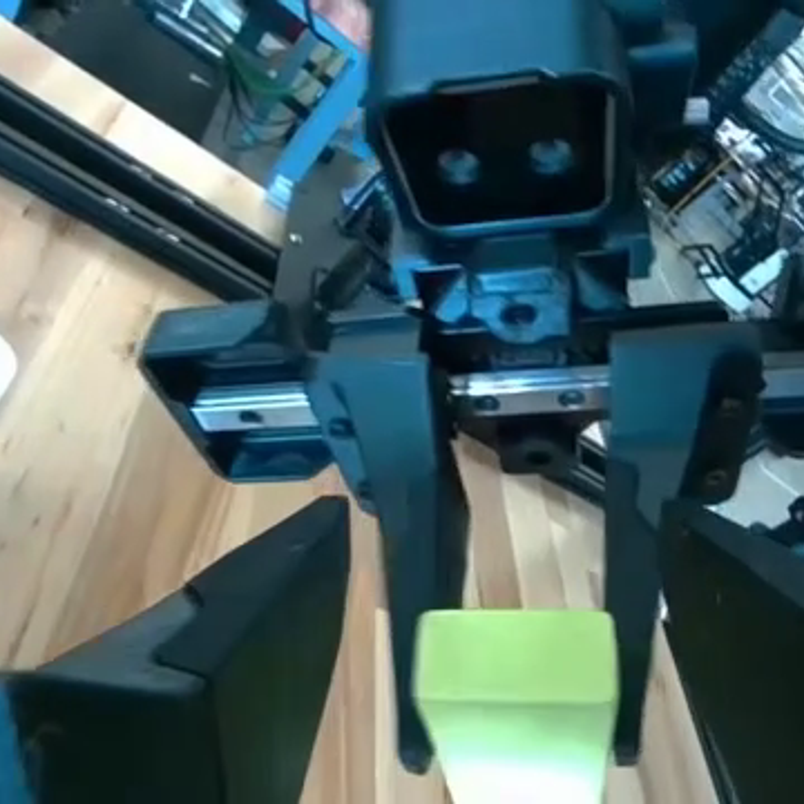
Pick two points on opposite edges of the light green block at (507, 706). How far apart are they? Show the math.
Physical span ~ 3.3 cm
Edges: (418, 706), (615, 706)
Apparent span = 615 - 418 = 197 px
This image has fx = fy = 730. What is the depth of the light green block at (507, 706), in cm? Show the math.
Distance = focal length * physical span / apparent span = 730 * 3.3 / 197 = 12.2 cm
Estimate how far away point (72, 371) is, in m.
0.392
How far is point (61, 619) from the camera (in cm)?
30.6
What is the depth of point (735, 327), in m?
0.169
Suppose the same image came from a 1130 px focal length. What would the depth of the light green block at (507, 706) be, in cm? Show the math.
Distance = focal length * physical span / apparent span = 1130 * 3.3 / 197 = 18.9 cm
